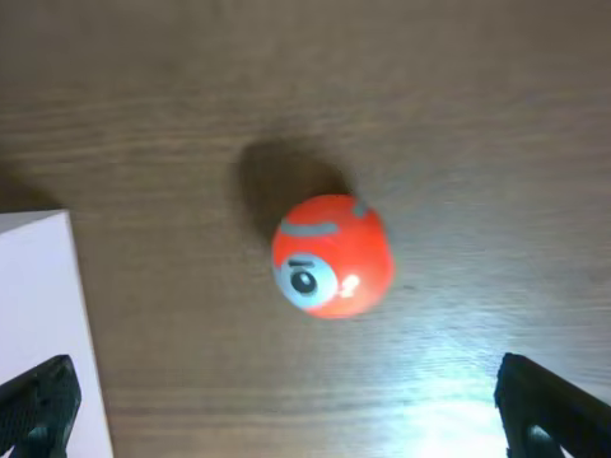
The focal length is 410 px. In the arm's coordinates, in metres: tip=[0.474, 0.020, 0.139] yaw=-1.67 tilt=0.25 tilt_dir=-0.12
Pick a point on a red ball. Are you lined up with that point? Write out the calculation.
Red ball: at (334, 261)
Spot straight below the gripper: (277, 262)
Gap right in the picture ≈ 0.025 m
Gap up in the picture ≈ 0.003 m
Picture right, in the arm's axes = (cos(yaw), sin(yaw)) = (cos(-1.67), sin(-1.67)) = (-0.099, -0.995)
Picture up, in the arm's axes = (-sin(yaw), cos(yaw)) = (0.995, -0.099)
Move = gap right · picture right + gap up · picture up = 0.025 · (-0.099, -0.995) + 0.003 · (0.995, -0.099) = (0.001, -0.025) m
Goal = tip + move = (0.474, 0.020) + (0.001, -0.025) = (0.475, -0.005) m
Distance to move = √(0.001² + (-0.025)²) = 0.025 m
Lined up (within 0.02 m)? 0.025 ≥ 0.02, so no
